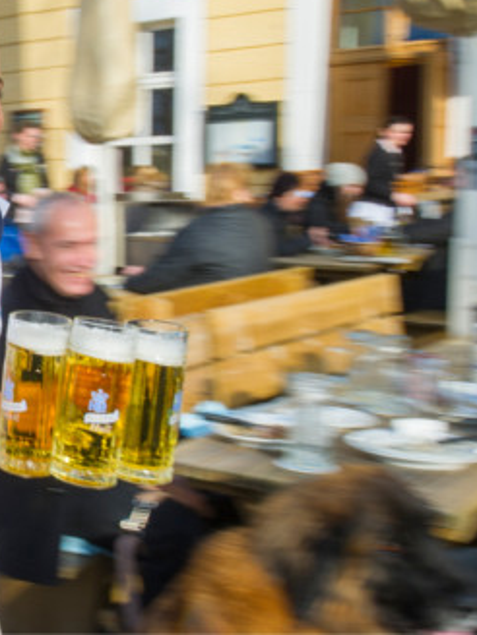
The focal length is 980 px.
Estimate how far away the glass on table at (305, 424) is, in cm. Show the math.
Edge pixels: (306, 372), (306, 474)
Real size ~ 25.8 cm
Size in the image = 474 - 372 = 102 px
Depth = focal length * real size / size in the image = 980 * 25.8 / 102 = 247.9 cm
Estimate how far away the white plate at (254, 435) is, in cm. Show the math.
Edge pixels: (211, 434), (287, 439)
Real size ~ 20.8 cm
Size in the image = sqrt((287 - 211)**2 + (439 - 434)**2) = 76 px
Depth = focal length * real size / size in the image = 980 * 20.8 / 76 = 268.2 cm
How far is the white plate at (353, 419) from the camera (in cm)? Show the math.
Edge pixels: (320, 413), (379, 421)
Real size ~ 17.5 cm
Size in the image = sqrt((379 - 320)**2 + (421 - 413)**2) = 60 px
Depth = focal length * real size / size in the image = 980 * 17.5 / 60 = 285.8 cm
